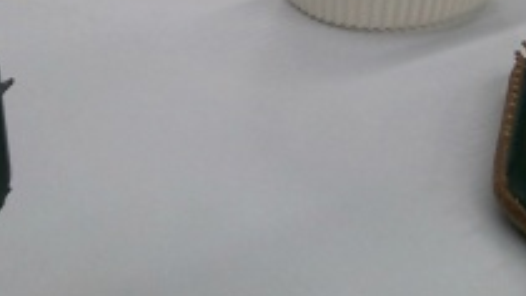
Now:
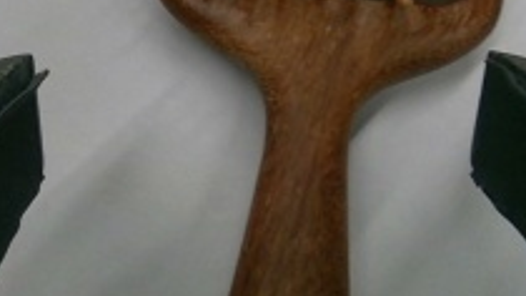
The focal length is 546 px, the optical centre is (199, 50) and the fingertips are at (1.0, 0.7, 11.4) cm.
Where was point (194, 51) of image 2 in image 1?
[515, 246]
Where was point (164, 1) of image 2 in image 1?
[504, 205]
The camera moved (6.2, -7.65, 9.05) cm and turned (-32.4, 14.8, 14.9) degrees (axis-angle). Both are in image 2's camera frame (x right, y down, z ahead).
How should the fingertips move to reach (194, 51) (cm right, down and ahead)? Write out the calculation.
Match in image 1: (515, 246)
Lens distortion: small
With the camera's turn undone = (515, 246) rotated by (32.4, -14.8, -14.9) degrees = (343, -136)
Shift in y = -136 - 51 = -187 px
Pixels from centre = -136 - 50 = -186 px
Depth = (focal length × move down - pixels from centre × move ahead) / shift = (546 × (-7.65) - (-186) × 9.05) / (-187) = (-4176.9 - (-1683.3)) / (-187) = -2493.6 / (-187) = 13.3 cm
Right of the camera = (x - centre x) × depth / focal length = (194 - 199) × 13.3 / 546 = -0.1 cm
Down from the camera = (y - centre y) × depth / focal length = (51 - 50) × 13.3 / 546 = 0.0 cm
Offset = (right, down, depth) - fingertips = (-0.1, 0.0, 13.3) - (1.0, 0.7, 11.4) = (-1.1, -0.7, 1.9) cm
Is that point where the fingertips would close? no
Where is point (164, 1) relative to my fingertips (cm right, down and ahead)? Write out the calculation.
Match in image 1: (504, 205)
Lens distortion: small
With the camera's turn undone = (504, 205) rotated by (32.4, -14.8, -14.9) degrees = (333, -172)
Shift in y = -172 - 1 = -173 px
Pixels from centre = -172 - 50 = -222 px
Depth = (focal length × move down - pixels from centre × move ahead) / shift = (546 × (-7.65) - (-222) × 9.05) / (-173) = (-4176.9 - (-2009.1)) / (-173) = -2167.8 / (-173) = 12.5 cm
Right of the camera = (x - centre x) × depth / focal length = (164 - 199) × 12.5 / 546 = -0.8 cm
Down from the camera = (y - centre y) × depth / focal length = (1 - 50) × 12.5 / 546 = -1.1 cm
Offset = (right, down, depth) - fingertips = (-0.8, -1.1, 12.5) - (1.0, 0.7, 11.4) = (-1.8, -1.8, 1.1) cm
Is that point where the fingertips would close? no
